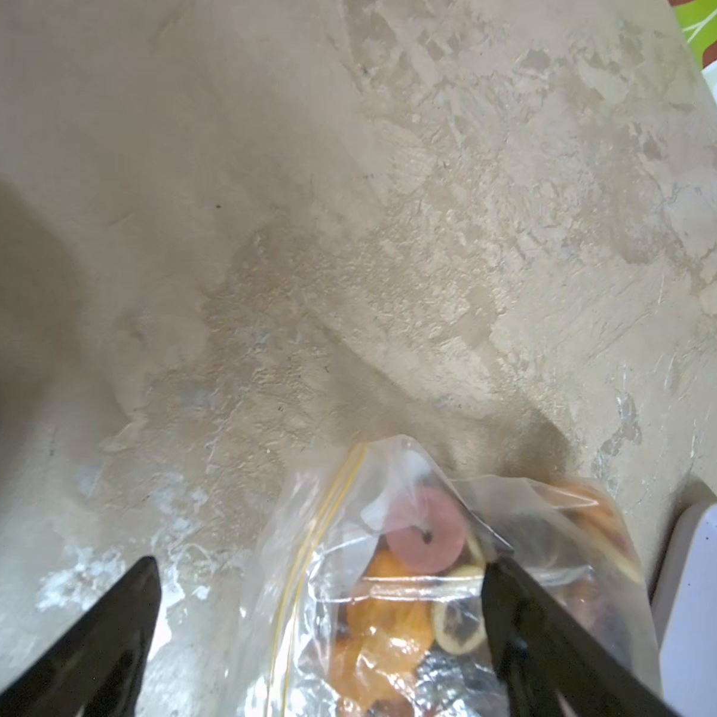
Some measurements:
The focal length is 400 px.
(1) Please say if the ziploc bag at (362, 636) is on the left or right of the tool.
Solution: Confirmed: right.
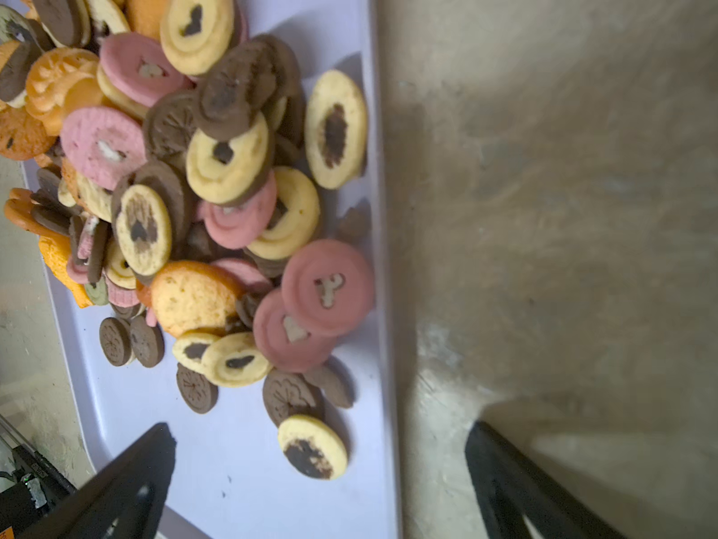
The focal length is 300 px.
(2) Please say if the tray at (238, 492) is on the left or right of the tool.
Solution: Confirmed: left.
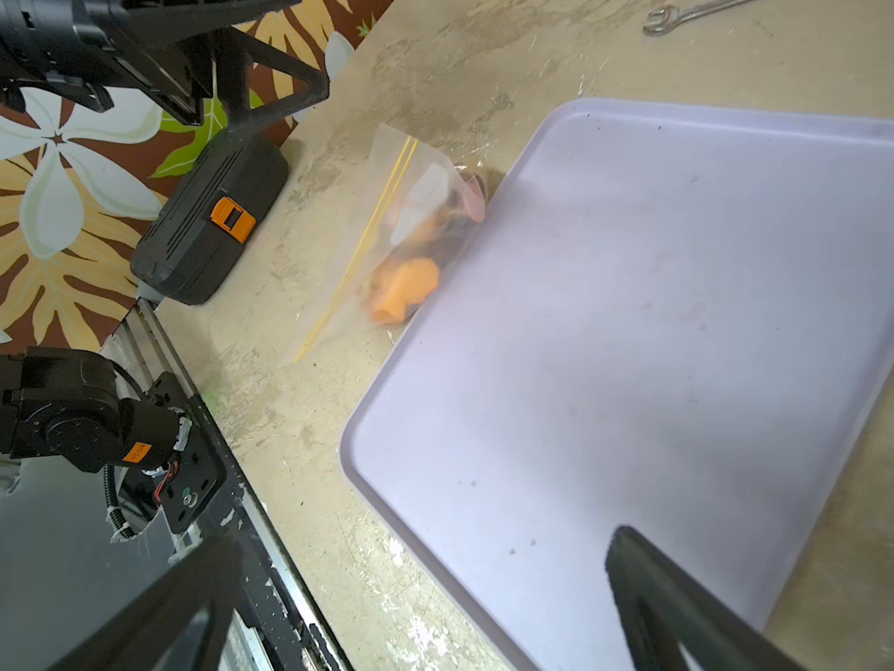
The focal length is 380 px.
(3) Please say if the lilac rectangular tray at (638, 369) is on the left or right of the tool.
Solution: Confirmed: right.
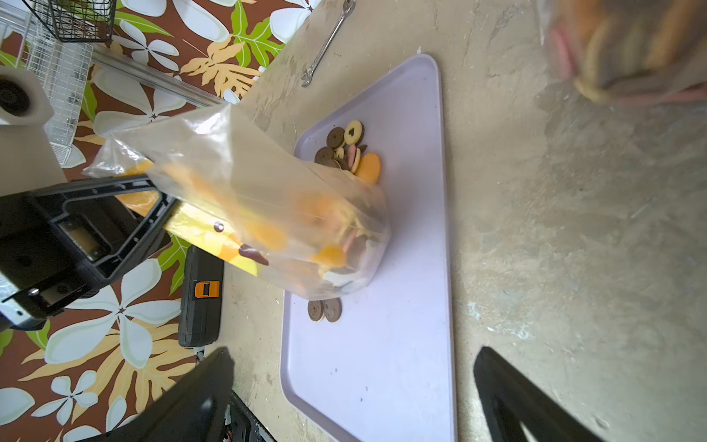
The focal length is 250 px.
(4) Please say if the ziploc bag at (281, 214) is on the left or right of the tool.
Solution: Confirmed: left.
